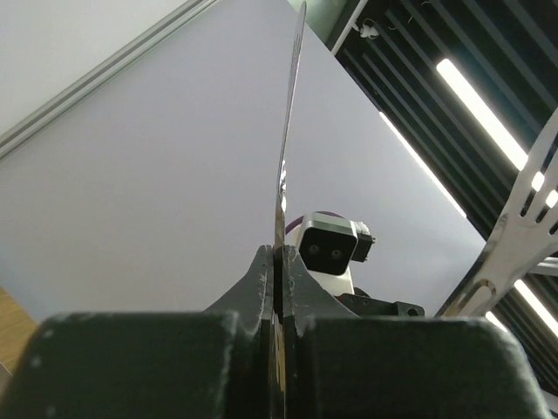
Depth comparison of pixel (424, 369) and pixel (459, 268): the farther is pixel (459, 268).
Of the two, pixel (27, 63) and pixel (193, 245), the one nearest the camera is pixel (27, 63).
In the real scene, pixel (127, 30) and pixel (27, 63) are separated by 9 inches, point to point.
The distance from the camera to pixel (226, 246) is 32 inches.
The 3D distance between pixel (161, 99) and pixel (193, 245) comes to 14 inches.
